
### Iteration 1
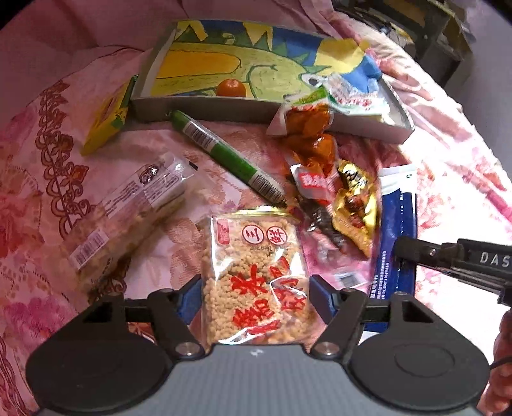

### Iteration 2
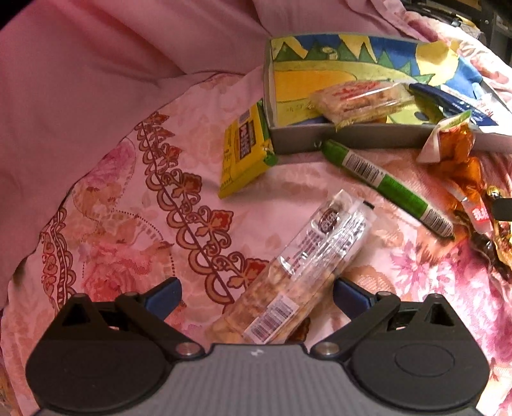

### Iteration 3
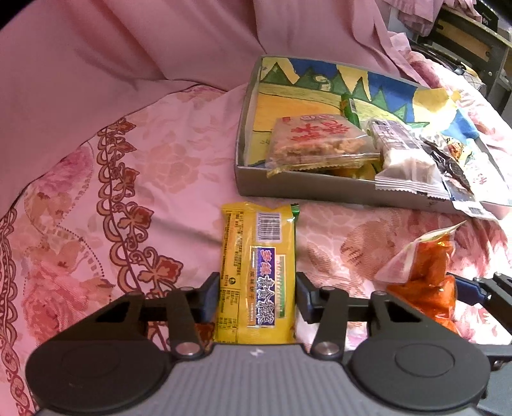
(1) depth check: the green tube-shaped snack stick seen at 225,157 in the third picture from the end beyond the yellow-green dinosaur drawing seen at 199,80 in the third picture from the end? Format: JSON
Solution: {"value": false}
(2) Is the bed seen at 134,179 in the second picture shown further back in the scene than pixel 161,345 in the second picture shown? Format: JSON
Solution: {"value": true}

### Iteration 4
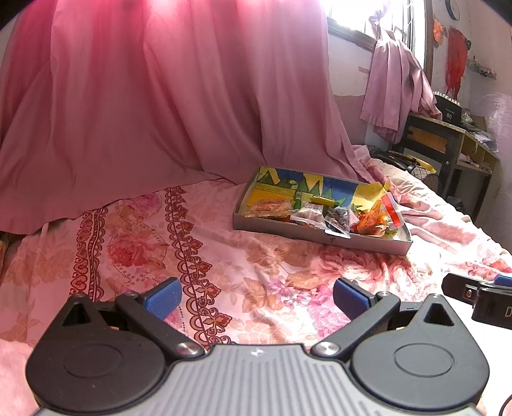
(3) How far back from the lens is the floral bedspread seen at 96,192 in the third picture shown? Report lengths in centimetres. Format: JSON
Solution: {"value_cm": 18.2}
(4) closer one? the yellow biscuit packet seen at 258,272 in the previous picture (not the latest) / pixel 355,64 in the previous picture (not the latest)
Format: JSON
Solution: {"value": "yellow biscuit packet seen at 258,272 in the previous picture (not the latest)"}

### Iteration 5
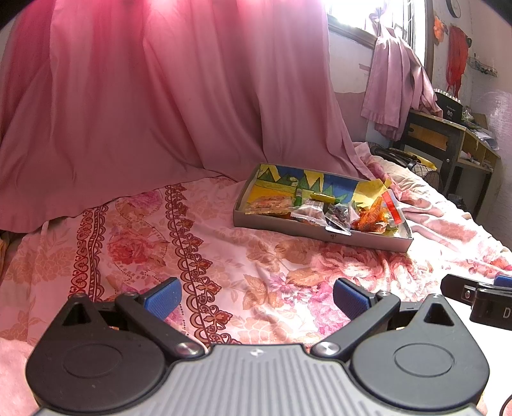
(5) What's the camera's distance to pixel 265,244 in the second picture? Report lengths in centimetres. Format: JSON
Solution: {"value_cm": 17.3}
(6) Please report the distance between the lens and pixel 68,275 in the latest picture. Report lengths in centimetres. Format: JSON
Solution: {"value_cm": 26.2}
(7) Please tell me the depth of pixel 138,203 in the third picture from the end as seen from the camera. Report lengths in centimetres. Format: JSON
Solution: {"value_cm": 17.7}
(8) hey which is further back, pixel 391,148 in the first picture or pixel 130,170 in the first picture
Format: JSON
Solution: {"value": "pixel 391,148 in the first picture"}
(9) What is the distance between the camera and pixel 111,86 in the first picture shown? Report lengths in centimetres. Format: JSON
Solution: {"value_cm": 22.7}
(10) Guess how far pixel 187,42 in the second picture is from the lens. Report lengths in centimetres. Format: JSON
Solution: {"value_cm": 30.4}
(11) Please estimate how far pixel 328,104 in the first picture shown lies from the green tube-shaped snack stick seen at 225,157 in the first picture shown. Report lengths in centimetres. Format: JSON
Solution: {"value_cm": 11.2}
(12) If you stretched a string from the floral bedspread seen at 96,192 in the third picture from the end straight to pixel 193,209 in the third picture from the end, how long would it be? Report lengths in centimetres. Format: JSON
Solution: {"value_cm": 10.1}
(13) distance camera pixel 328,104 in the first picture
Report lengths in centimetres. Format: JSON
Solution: {"value_cm": 20.3}
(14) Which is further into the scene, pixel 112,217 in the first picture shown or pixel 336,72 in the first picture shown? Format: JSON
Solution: {"value": "pixel 336,72 in the first picture shown"}
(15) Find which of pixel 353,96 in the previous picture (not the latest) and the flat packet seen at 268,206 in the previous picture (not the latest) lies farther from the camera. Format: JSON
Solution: {"value": "pixel 353,96 in the previous picture (not the latest)"}
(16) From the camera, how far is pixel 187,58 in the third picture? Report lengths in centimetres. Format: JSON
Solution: {"value_cm": 30.7}
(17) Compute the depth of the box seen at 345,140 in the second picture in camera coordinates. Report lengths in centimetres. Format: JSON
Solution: {"value_cm": 19.0}
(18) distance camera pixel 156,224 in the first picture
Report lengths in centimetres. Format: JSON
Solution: {"value_cm": 17.2}
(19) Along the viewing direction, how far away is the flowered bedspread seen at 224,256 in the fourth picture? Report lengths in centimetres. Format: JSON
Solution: {"value_cm": 36.2}
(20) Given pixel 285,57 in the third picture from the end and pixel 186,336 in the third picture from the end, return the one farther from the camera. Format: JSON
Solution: {"value": "pixel 285,57 in the third picture from the end"}
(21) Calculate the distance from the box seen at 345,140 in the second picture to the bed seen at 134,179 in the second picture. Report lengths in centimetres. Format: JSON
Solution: {"value_cm": 21.2}
